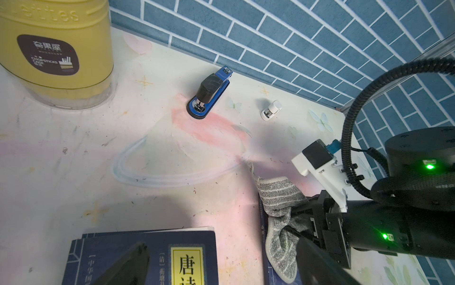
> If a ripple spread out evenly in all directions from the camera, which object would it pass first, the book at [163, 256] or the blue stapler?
the book
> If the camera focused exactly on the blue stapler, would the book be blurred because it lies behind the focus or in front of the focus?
in front of the focus
